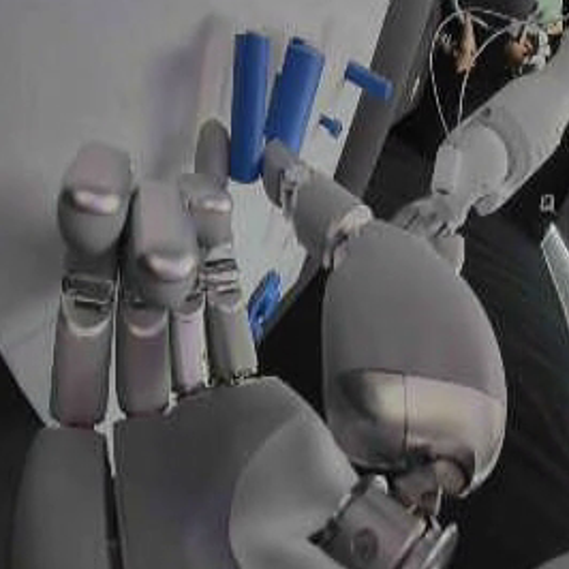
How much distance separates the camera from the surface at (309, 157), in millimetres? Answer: 257 mm
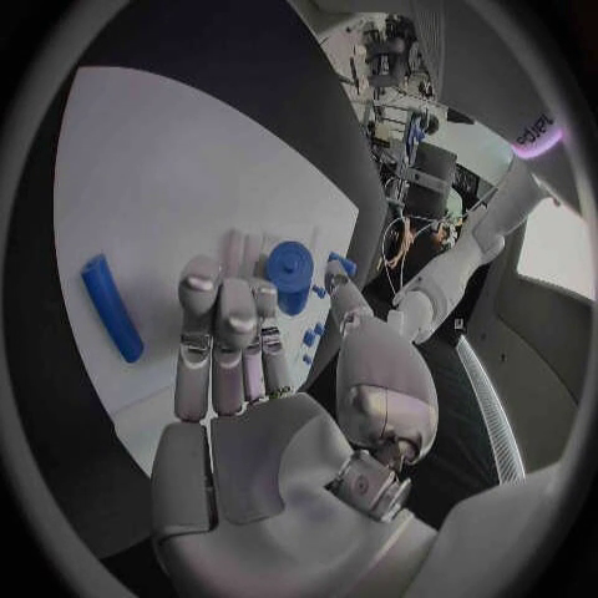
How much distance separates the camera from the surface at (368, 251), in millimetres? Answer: 503 mm
